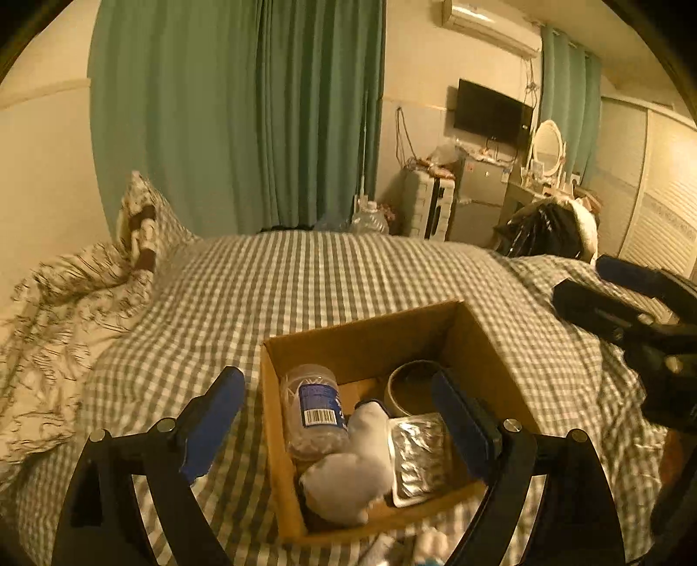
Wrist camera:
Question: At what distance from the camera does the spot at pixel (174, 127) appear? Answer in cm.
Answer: 73.3 centimeters

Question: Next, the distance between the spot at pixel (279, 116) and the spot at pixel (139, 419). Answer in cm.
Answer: 211.7 centimeters

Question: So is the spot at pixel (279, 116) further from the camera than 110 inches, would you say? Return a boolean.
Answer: false

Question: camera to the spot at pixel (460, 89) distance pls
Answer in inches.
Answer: 55.0 inches

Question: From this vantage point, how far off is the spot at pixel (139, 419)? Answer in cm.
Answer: 21.5 centimeters

